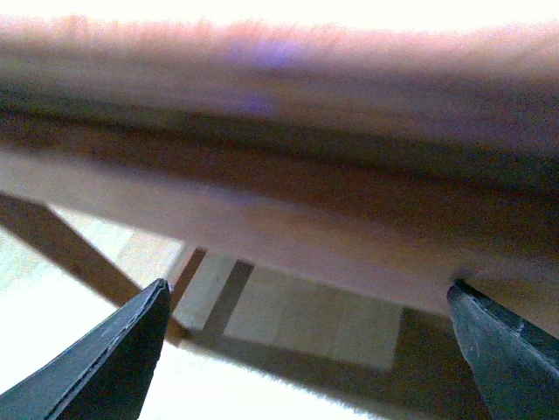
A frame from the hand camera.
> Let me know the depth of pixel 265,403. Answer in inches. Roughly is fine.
Looks like 26 inches.
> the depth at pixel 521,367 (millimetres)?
75 millimetres.
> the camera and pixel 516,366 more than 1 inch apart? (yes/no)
Yes.
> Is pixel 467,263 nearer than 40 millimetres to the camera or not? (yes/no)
No.
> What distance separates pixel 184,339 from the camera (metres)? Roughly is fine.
The camera is 0.76 metres from pixel 184,339.
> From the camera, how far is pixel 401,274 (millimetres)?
Maybe 105 millimetres.
